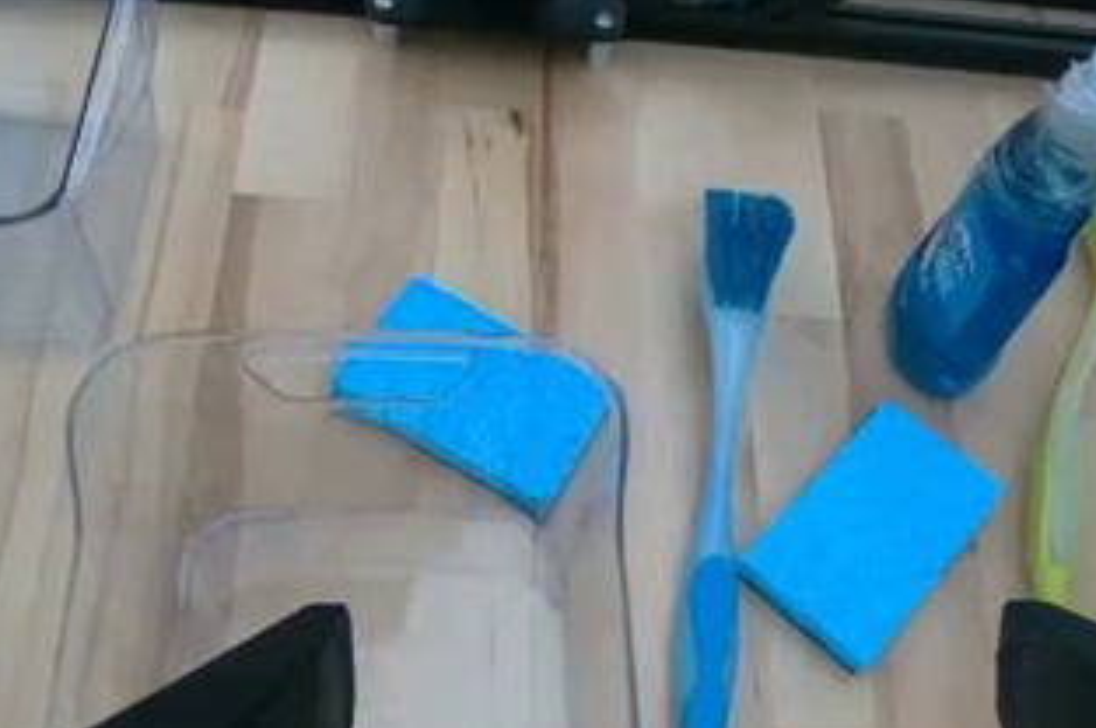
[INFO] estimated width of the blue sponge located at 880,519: 6.1 centimetres.
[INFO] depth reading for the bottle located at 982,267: 43.8 centimetres.
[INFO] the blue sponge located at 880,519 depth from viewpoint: 45.4 centimetres.
